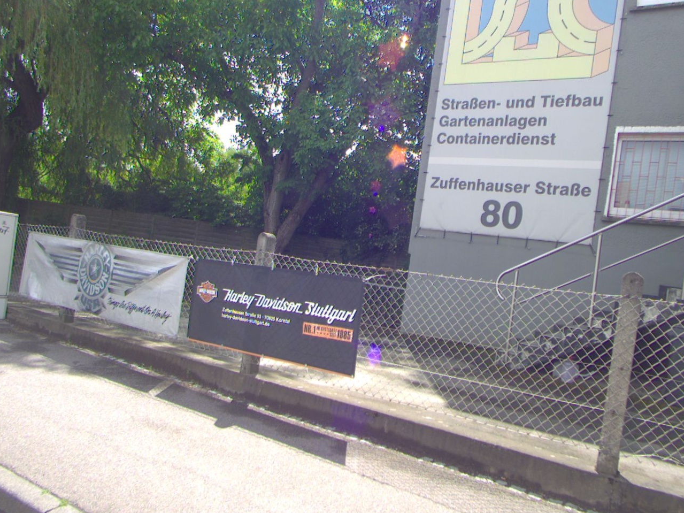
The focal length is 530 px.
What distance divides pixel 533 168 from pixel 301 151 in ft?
23.0

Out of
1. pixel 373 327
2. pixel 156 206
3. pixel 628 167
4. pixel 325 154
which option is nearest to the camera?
pixel 373 327

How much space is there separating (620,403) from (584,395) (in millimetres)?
391

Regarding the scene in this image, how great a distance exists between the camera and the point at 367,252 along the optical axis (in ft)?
55.6

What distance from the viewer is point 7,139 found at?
61.1 ft

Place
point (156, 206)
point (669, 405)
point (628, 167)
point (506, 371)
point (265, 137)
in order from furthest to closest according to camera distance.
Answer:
1. point (156, 206)
2. point (265, 137)
3. point (628, 167)
4. point (506, 371)
5. point (669, 405)

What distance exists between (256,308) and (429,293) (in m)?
5.27

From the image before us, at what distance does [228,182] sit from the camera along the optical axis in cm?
2179

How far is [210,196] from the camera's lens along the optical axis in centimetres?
1830

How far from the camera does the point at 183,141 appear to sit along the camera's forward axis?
885 inches

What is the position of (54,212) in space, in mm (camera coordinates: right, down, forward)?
(-10811, -1591, 20391)

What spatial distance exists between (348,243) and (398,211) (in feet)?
7.92

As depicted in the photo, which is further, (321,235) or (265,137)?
(321,235)

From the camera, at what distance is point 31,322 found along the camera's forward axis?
6.81m

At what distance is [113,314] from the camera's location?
19.7 feet

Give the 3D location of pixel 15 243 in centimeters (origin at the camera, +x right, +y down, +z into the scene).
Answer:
(-424, -16, 706)

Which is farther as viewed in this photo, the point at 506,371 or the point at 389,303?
the point at 389,303

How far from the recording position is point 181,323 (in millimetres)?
5438

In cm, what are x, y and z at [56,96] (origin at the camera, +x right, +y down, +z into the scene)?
(-808, -436, 1544)

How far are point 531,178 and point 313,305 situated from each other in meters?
5.70

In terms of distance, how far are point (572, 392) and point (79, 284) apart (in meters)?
6.01

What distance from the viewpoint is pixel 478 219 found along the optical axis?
9.24m

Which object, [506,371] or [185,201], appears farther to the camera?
[185,201]
